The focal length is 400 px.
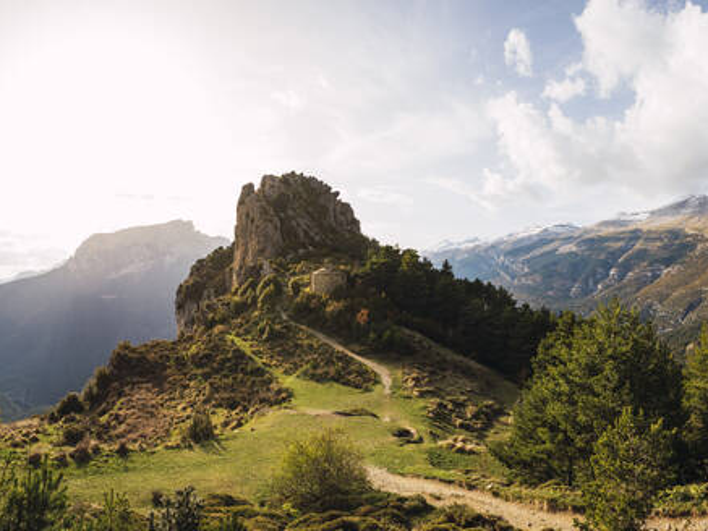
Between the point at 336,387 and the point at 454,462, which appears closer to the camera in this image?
the point at 454,462

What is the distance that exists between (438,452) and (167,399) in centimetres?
2989

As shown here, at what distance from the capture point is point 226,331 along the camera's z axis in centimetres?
6189

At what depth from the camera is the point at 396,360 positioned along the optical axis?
54141 millimetres

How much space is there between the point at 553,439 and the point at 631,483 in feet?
43.1

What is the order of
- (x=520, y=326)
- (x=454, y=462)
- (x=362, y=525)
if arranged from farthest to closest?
(x=520, y=326) > (x=454, y=462) > (x=362, y=525)

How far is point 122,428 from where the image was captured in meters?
36.4

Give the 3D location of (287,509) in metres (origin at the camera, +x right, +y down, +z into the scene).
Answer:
(-3.83, 13.75, 22.34)

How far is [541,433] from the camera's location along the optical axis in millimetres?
26645

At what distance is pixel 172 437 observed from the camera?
35.1 m

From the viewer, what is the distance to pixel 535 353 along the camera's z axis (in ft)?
200

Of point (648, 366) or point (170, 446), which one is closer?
point (648, 366)

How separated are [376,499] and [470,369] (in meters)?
34.8

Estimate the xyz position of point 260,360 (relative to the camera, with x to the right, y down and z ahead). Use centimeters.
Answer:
(-1272, 1278, 5265)

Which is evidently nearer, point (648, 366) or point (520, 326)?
point (648, 366)

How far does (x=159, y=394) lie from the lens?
4515cm

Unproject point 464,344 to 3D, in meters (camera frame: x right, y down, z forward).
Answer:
(16.57, 12.35, 63.94)

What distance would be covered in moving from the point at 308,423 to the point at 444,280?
41.5m

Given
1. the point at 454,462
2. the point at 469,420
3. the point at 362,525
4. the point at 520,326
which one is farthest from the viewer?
the point at 520,326

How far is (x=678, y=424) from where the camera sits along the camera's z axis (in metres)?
26.4

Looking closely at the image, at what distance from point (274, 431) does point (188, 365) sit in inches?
818

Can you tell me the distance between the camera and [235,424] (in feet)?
127

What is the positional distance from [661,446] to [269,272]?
65.6 meters
